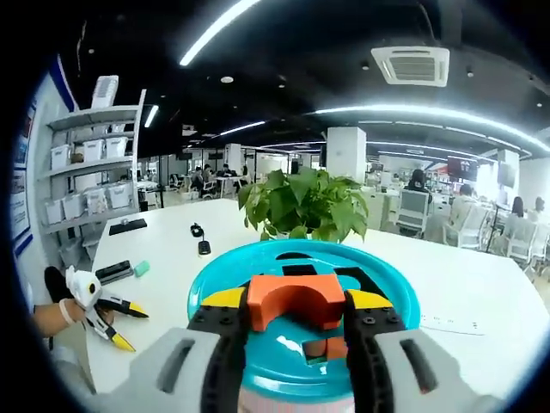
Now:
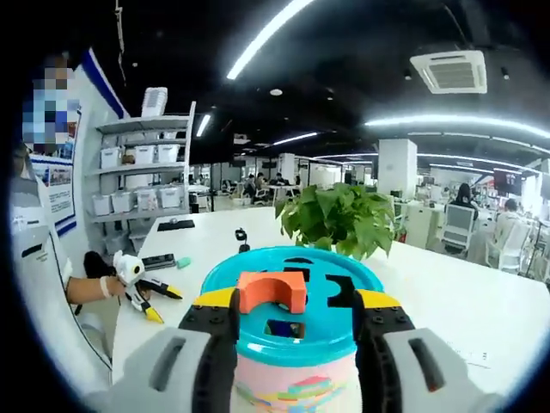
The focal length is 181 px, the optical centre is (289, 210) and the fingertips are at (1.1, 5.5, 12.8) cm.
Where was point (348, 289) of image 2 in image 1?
[368, 281]
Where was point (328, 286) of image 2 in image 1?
[347, 281]
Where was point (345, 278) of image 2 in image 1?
[356, 269]
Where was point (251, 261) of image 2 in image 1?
[244, 259]
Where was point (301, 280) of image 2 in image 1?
[337, 287]
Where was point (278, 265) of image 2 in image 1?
[274, 263]
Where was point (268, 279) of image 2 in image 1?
[292, 286]
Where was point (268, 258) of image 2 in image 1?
[261, 255]
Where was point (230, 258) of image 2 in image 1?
[218, 258]
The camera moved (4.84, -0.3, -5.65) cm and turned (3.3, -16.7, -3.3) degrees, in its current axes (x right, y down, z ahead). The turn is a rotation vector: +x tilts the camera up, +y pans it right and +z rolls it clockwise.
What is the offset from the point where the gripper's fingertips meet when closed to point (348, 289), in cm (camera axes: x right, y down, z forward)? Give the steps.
Match in image 1: (368, 281)
Lens distortion: large, but it has little effect on this depth
With the camera's turn undone = (368, 281) rotated by (-3.3, 16.7, 3.3) degrees = (440, 316)
Parallax in x = 440 - 348 = 92 px
Pixels from centre = 440 - 289 = 151 px
Depth = (focal length * move right - pixels from centre * move ahead) / parallax = (181 * 4.84 - 151 * (-5.65)) / 92 = (876.04 - (-853.15)) / 92 = 1729.19 / 92 = 18.8 cm
Right of the camera ~ 6.8 cm
Down from the camera ~ 9.2 cm
Offset = (right, down, depth) - fingertips = (6.8, 9.2, 18.8) - (1.1, 5.5, 12.8) = (5.7, 3.7, 6.0) cm
Would the fingertips close on that exact spot? no
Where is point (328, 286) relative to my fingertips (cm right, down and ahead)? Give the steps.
Match in image 1: (347, 281)
Lens distortion: small
With the camera's turn undone = (347, 281) rotated by (-3.3, 16.7, 3.3) degrees = (410, 311)
Parallax in x = 410 - 328 = 82 px
Pixels from centre = 410 - 289 = 121 px
Depth = (focal length * move right - pixels from centre * move ahead) / parallax = (181 * 4.84 - 121 * (-5.65)) / 82 = (876.04 - (-683.65)) / 82 = 1559.69 / 82 = 19.0 cm
Right of the camera ~ 4.5 cm
Down from the camera ~ 8.6 cm
Offset = (right, down, depth) - fingertips = (4.5, 8.6, 19.0) - (1.1, 5.5, 12.8) = (3.4, 3.1, 6.2) cm
Would the fingertips close on that exact spot? no
